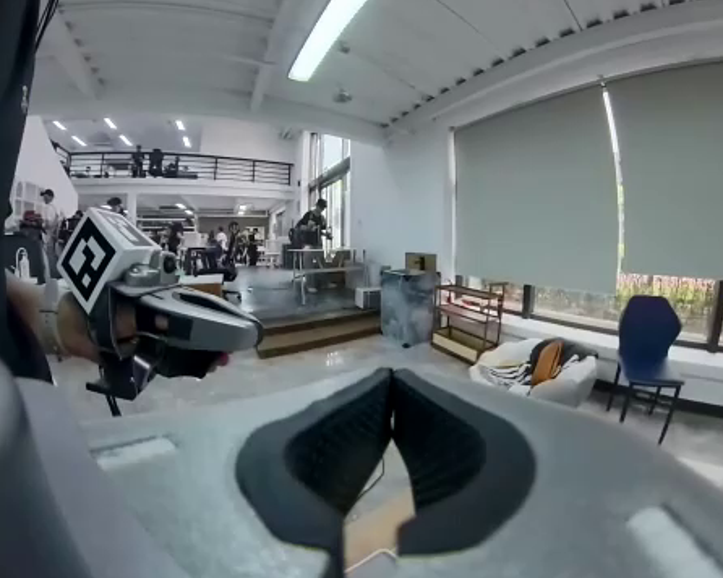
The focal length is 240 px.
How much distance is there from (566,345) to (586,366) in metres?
0.315

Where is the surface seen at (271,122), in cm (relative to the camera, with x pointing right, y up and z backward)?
(-118.8, 203.5, -256.3)

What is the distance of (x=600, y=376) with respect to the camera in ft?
4.593

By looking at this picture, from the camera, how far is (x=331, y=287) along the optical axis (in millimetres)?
4632

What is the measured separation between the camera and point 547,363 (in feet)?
4.755

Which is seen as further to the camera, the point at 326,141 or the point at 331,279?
the point at 326,141

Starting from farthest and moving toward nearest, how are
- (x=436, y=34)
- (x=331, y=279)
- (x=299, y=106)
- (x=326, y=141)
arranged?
(x=326, y=141)
(x=331, y=279)
(x=299, y=106)
(x=436, y=34)

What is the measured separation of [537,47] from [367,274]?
12.117 feet

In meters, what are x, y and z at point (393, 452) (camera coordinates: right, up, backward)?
(0.163, -0.968, -1.330)

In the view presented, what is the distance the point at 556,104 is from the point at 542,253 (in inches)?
57.14

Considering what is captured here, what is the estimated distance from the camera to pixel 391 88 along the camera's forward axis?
221.4 centimetres

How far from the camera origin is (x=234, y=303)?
3.468 meters

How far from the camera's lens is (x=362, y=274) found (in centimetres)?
414.1

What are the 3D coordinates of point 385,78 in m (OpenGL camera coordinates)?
(0.202, 2.253, -2.034)

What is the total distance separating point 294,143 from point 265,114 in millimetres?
4867

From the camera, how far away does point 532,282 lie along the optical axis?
2.048 metres

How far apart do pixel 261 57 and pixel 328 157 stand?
15.226ft

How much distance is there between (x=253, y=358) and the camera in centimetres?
248.7

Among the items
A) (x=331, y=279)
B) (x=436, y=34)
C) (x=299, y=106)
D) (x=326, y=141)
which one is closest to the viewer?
(x=436, y=34)

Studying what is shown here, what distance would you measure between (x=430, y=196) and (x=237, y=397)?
293.7cm

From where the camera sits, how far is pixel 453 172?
2620 mm

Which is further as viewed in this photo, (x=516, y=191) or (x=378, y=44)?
(x=516, y=191)

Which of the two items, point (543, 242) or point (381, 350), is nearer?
point (543, 242)
